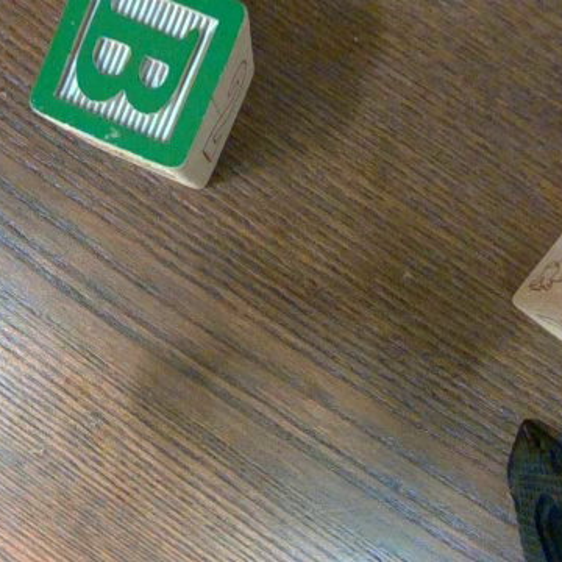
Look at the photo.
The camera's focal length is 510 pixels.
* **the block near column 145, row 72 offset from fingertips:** 13 millimetres left, 66 millimetres up, 22 millimetres forward.
